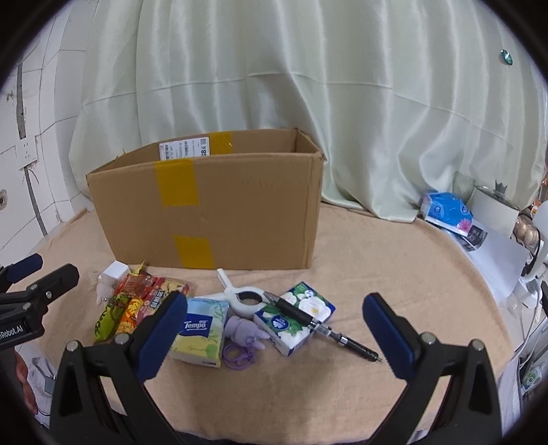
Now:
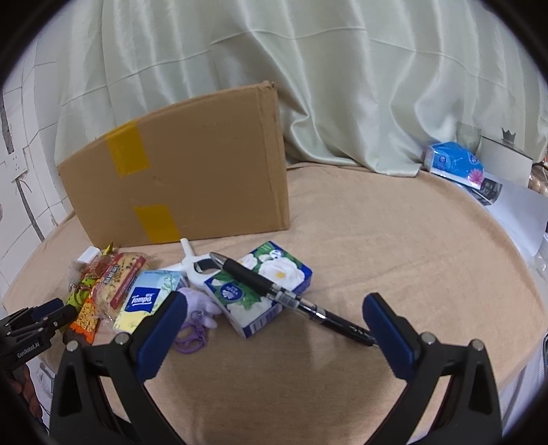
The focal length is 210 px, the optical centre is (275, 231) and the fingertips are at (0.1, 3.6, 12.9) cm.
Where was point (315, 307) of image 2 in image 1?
[340, 335]
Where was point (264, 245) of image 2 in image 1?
[299, 286]
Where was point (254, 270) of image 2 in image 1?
[296, 305]
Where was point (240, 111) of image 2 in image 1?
[293, 174]
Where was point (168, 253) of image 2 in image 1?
[201, 279]
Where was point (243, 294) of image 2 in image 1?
[288, 324]
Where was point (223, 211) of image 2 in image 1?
[259, 250]
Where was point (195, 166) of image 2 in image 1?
[244, 212]
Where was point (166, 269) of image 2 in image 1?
[212, 298]
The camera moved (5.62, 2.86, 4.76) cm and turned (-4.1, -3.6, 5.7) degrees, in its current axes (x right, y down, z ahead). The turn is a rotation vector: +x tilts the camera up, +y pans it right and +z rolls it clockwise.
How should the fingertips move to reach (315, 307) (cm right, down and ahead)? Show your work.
Match in image 1: (340, 335)
Lens distortion: too large to triangulate
Estimated depth ≈ 13.4 cm
Right of the camera ≈ 2.7 cm
Down from the camera ≈ 5.1 cm
Offset = (right, down, depth) - fingertips = (2.7, 5.1, 13.4) - (0.1, 3.6, 12.9) = (2.6, 1.5, 0.5) cm
Between the fingers? maybe
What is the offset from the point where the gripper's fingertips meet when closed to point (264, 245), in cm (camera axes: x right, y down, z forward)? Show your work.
Match in image 1: (299, 286)
Lens distortion: small
Corrected for the turn = (299, 286) rotated by (4.1, 3.6, -5.7) degrees = (317, 267)
Parallax in x = 317 - 264 = 53 px
Pixels from centre = 317 - 275 = 42 px
Depth = (focal length * move right - pixels from centre * move ahead) / parallax = (210 * 5.62 - 42 * 4.76) / 53 = (1180.2 - 199.92) / 53 = 980.28 / 53 = 18.5 cm
Right of the camera = (x - centre x) * depth / focal length = (264 - 275) * 18.5 / 210 = -1.0 cm
Down from the camera = (y - centre y) * depth / focal length = (245 - 231) * 18.5 / 210 = 1.2 cm
Offset = (right, down, depth) - fingertips = (-1.0, 1.2, 18.5) - (0.1, 3.6, 12.9) = (-1.1, -2.4, 5.6) cm
Between the fingers? no
